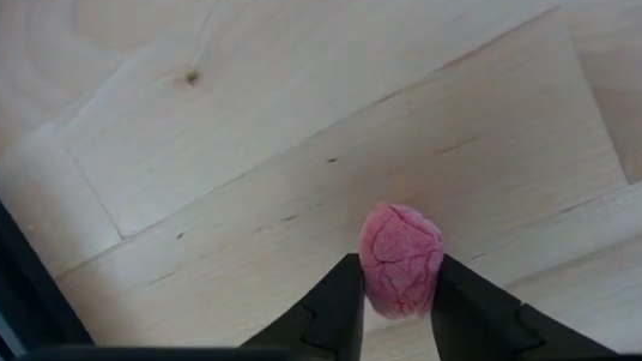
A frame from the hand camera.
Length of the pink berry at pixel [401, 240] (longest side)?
about 2.9cm
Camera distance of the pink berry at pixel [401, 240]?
about 9.7cm
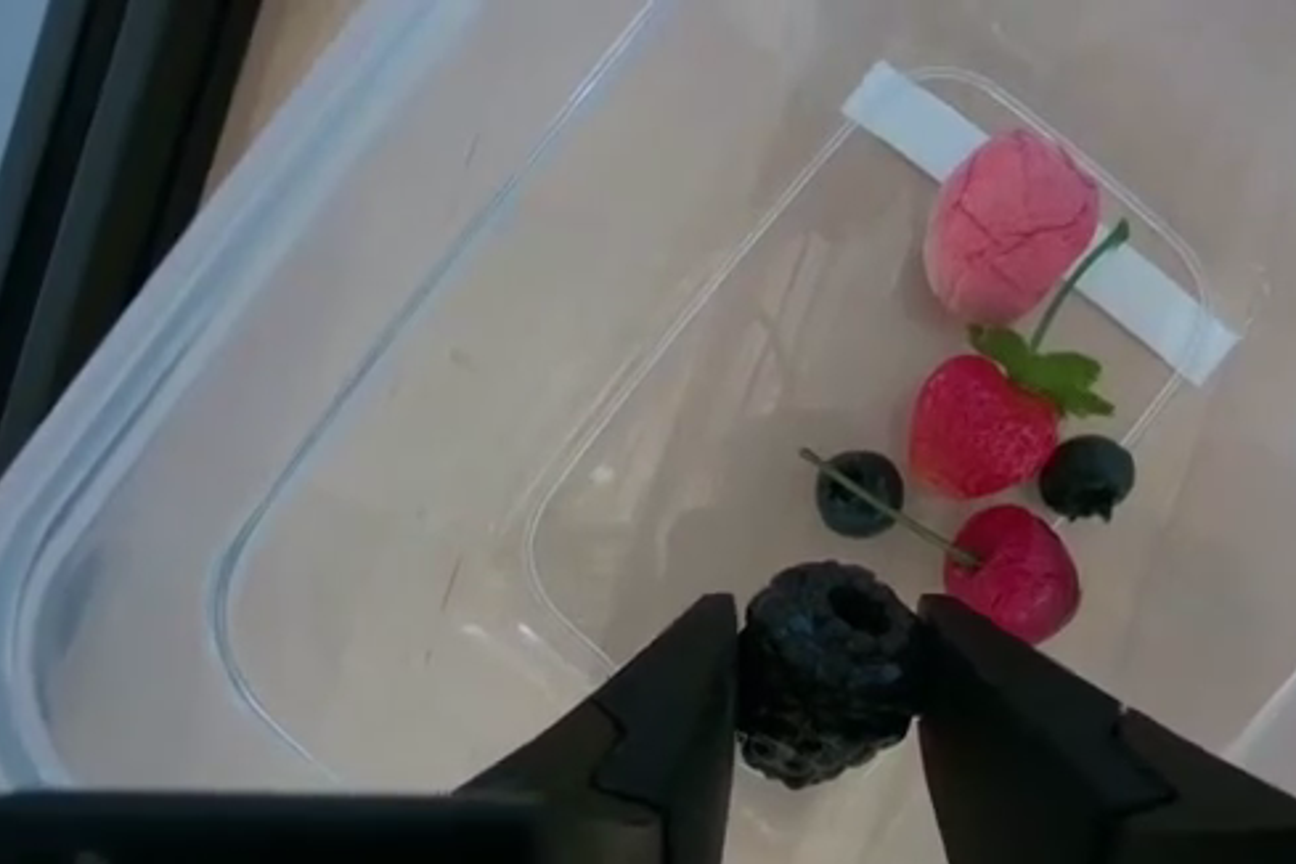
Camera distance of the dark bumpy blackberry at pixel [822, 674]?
about 9.5cm
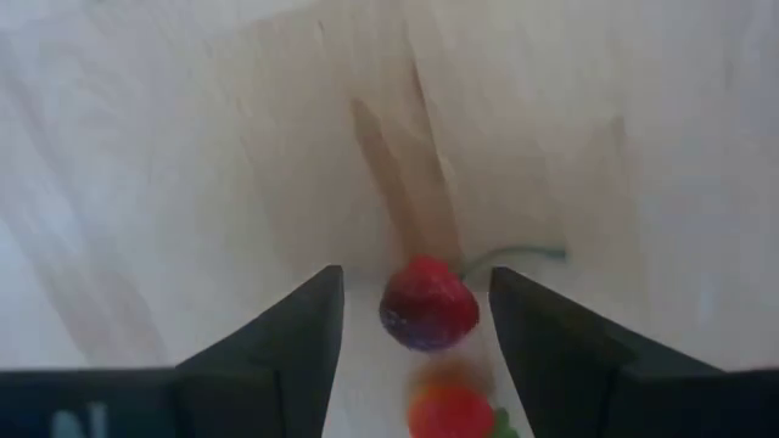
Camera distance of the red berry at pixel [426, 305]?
about 9.8cm
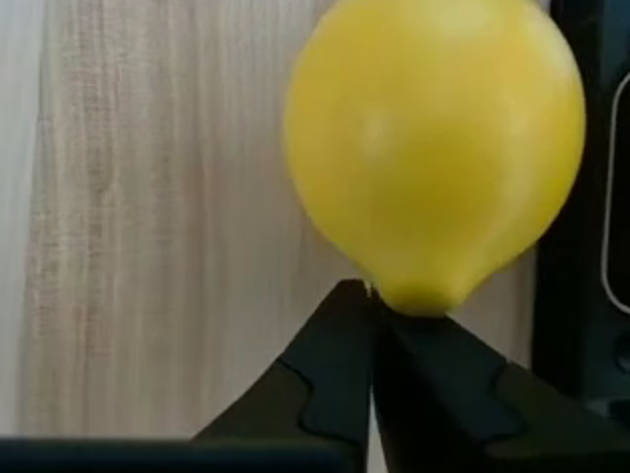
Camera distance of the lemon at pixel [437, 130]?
about 8.5cm
